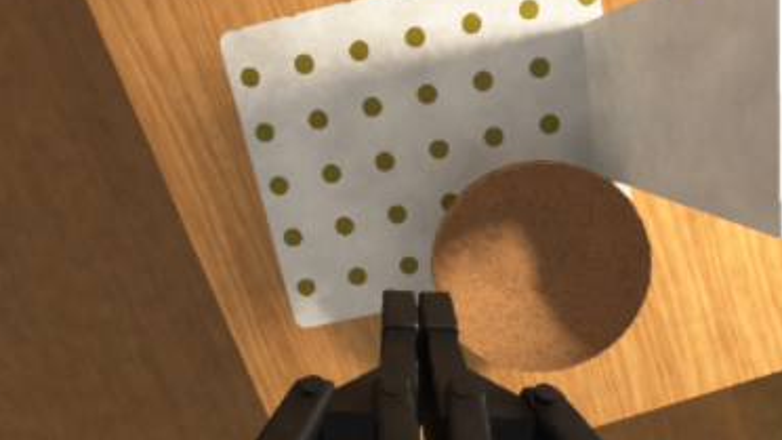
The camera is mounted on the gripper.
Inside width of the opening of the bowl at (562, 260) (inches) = 6.2
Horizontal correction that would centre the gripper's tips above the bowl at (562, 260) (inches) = 4.5
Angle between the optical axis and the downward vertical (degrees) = 13
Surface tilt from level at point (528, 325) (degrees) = 51
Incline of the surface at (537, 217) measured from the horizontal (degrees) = 0
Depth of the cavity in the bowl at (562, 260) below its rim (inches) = 2.7
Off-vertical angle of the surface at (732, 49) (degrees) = 0
